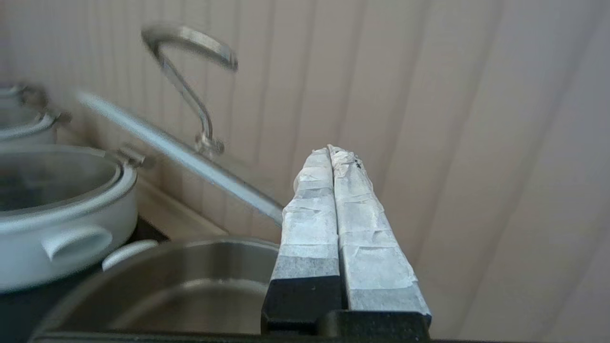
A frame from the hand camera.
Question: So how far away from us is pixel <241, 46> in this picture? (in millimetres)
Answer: The estimated depth of pixel <241, 46> from the camera is 508 millimetres.

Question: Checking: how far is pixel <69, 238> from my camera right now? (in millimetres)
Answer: From the viewpoint of this photo, pixel <69, 238> is 437 millimetres away.

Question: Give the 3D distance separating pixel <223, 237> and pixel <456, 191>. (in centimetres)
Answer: The distance of pixel <223, 237> from pixel <456, 191> is about 32.7 centimetres.

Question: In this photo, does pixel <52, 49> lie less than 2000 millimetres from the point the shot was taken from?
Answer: yes

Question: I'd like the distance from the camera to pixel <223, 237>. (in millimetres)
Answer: From where the picture was taken, pixel <223, 237> is about 461 millimetres away.

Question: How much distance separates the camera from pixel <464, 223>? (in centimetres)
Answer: In this image, the depth of pixel <464, 223> is roughly 35.9 centimetres.

